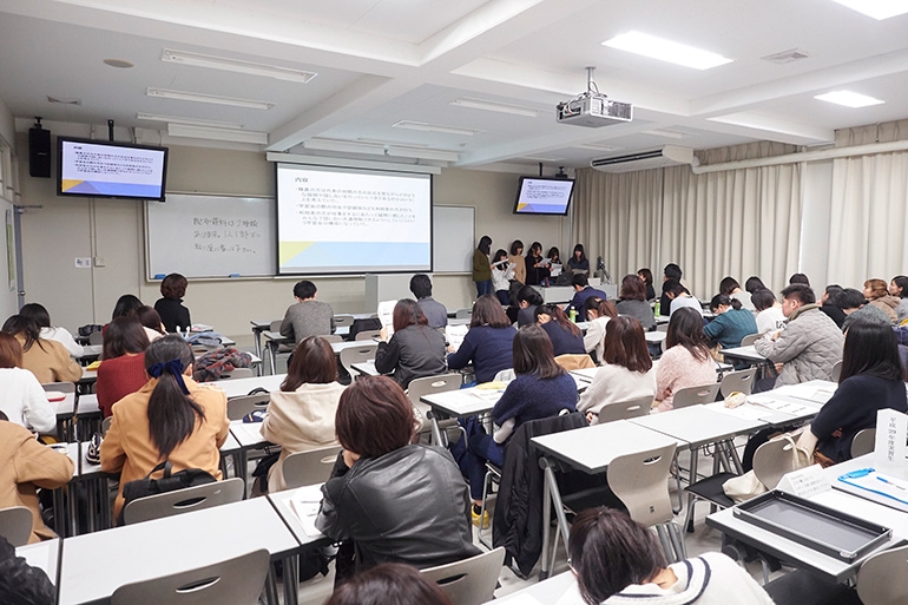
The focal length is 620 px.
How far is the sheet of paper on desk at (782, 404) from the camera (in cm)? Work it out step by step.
Edges: (746, 400), (816, 412)
Physical span across the line of sight ≈ 37.9 cm
Span in pixels = √((816 - 746)² + (412 - 400)²) = 71 px
Distance from the camera = focal length × physical span / span in pixels = 620 × 37.9 / 71 = 331.0 cm
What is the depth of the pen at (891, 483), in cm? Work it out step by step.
Edges: (875, 477), (907, 487)
Physical span across the line of sight ≈ 11.4 cm
Span in pixels = √((907 - 875)² + (487 - 477)²) = 34 px
Distance from the camera = focal length × physical span / span in pixels = 620 × 11.4 / 34 = 207.9 cm
